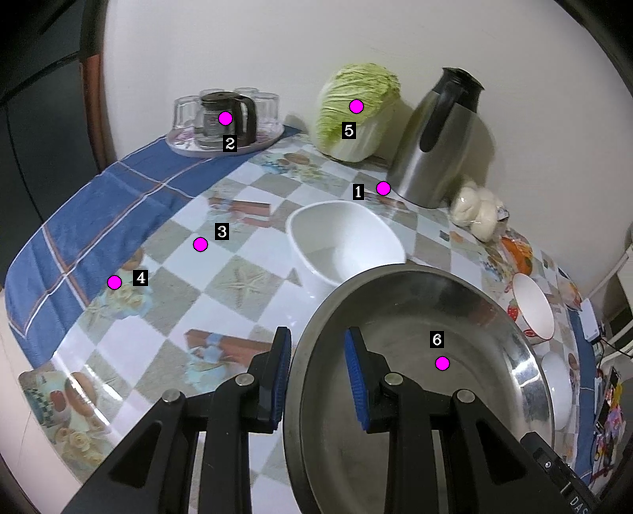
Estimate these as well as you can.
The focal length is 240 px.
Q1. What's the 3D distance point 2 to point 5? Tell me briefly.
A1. approx 242 millimeters

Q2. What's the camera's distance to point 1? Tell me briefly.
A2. Maybe 428 millimeters.

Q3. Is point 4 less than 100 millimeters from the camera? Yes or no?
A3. no

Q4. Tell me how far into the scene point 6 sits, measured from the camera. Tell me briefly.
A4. Maybe 151 millimeters.

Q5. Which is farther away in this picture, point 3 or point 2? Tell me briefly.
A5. The more distant is point 2.

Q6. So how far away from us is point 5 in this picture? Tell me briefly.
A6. Its depth is about 339 millimeters.

